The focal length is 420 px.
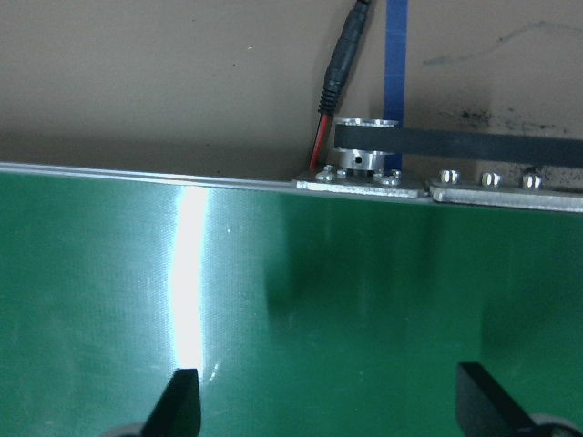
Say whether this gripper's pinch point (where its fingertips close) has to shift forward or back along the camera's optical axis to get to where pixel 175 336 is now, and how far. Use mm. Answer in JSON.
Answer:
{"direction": "forward", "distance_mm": 21}

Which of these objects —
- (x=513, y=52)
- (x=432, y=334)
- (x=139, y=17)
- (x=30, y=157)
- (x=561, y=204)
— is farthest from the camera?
(x=30, y=157)

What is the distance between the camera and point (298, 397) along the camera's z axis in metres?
0.180

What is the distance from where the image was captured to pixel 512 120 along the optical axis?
20.3 cm

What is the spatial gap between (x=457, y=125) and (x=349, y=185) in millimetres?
85

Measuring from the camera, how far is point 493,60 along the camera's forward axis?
199 millimetres

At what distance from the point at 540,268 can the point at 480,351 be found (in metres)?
0.039

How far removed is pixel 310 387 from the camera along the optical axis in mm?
178

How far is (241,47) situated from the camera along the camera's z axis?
0.217 metres

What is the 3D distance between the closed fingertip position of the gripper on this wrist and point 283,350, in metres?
0.024

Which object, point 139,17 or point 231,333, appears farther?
point 139,17

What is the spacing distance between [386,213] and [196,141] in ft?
0.405

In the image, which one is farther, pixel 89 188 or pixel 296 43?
pixel 296 43

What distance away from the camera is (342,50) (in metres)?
0.202

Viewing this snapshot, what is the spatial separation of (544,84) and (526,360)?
12.7 cm

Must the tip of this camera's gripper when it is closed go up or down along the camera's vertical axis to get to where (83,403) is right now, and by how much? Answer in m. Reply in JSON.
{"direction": "down", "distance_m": 0.027}

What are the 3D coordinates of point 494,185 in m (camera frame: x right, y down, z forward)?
(0.071, -0.011, 0.151)

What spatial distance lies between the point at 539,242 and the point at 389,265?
0.173ft

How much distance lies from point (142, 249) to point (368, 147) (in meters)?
0.102

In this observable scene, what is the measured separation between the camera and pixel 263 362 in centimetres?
17.9

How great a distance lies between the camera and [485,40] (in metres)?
0.198

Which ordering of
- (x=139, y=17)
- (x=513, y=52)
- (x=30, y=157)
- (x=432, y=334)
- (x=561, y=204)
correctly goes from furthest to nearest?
(x=30, y=157) > (x=139, y=17) > (x=513, y=52) > (x=432, y=334) > (x=561, y=204)

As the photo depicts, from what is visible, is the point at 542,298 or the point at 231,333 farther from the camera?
the point at 231,333

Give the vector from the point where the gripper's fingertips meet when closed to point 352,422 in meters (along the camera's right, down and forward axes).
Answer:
(0.013, 0.028, 0.018)

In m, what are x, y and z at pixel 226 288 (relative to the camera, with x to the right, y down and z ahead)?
(-0.029, 0.030, 0.172)

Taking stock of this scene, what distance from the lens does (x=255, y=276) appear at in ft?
0.556

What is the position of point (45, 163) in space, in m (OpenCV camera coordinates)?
(-0.149, -0.031, 0.249)
